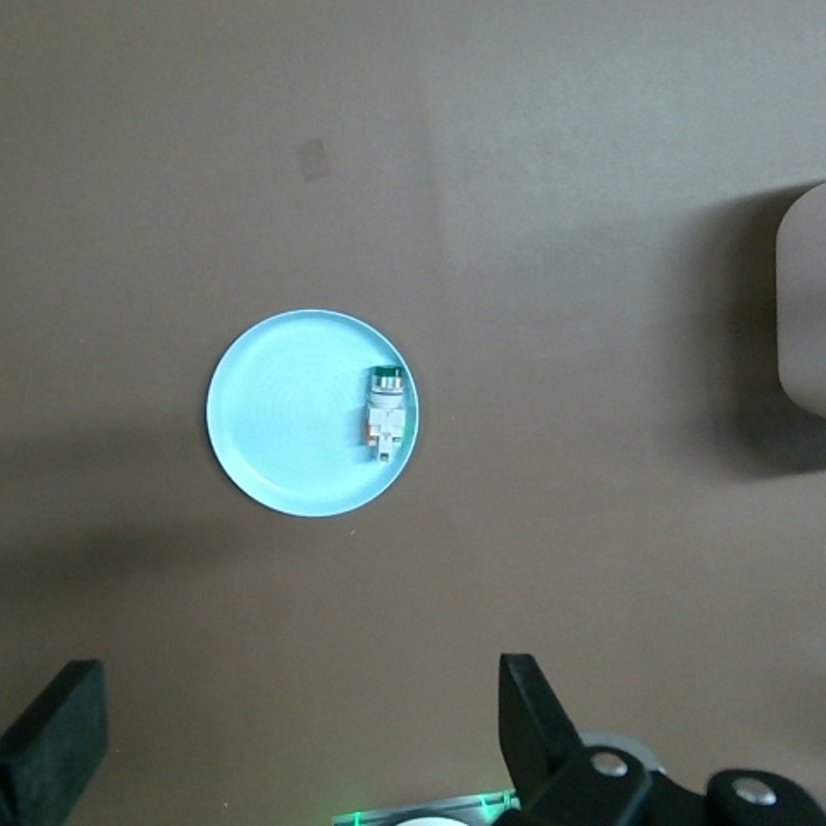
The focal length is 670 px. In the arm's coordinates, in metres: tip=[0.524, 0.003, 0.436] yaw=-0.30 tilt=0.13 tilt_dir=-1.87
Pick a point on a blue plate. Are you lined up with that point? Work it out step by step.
Blue plate: at (291, 382)
Spot straight below the gripper: (336, 381)
Offset right in the image ≈ -0.039 m
Offset up in the image ≈ 0.000 m
Image right, in the arm's axes = (cos(yaw), sin(yaw)) = (cos(-0.30), sin(-0.30)) = (0.955, -0.296)
Image up, in the arm's axes = (-sin(yaw), cos(yaw)) = (0.296, 0.955)
Move = offset right × image right + offset up × image up = -0.039 × (0.955, -0.296) + 0.000 × (0.296, 0.955) = (-0.037, 0.012) m
Target = tip + move = (0.524, 0.003) + (-0.037, 0.012) = (0.487, 0.015) m
Length of the move = √((-0.037)² + 0.012²) = 0.039 m
Lined up (within 0.02 m)? 0.039 ≥ 0.02, so no
